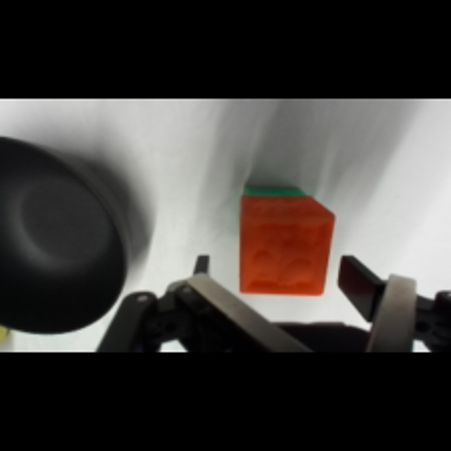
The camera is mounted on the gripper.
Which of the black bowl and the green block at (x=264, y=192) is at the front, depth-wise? The green block.
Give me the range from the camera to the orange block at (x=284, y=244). 15.2 cm.
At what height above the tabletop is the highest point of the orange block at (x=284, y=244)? 10.2 cm.
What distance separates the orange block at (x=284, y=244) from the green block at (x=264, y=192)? 8.6 cm.
